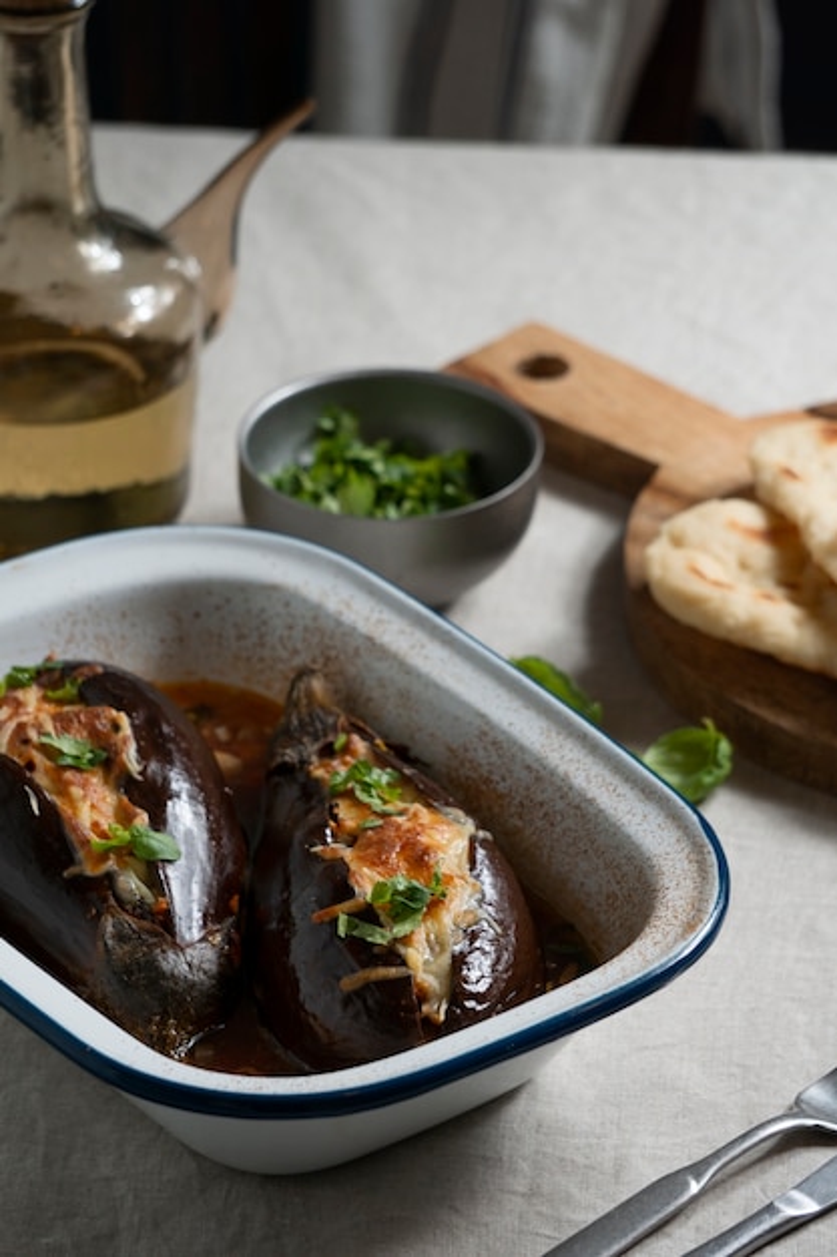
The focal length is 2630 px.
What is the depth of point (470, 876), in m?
0.776
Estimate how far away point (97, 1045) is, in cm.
71.0
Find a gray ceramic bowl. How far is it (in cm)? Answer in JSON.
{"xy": [436, 430], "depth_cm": 104.8}
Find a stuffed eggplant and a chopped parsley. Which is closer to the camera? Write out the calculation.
Stuffed eggplant: pixel (376, 898), depth ≈ 75.5 cm
Chopped parsley: pixel (374, 474), depth ≈ 101.0 cm
Depths: 75.5 < 101.0
Closer to the camera: stuffed eggplant
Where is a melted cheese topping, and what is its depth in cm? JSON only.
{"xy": [414, 860], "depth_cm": 77.1}
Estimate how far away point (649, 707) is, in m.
0.969
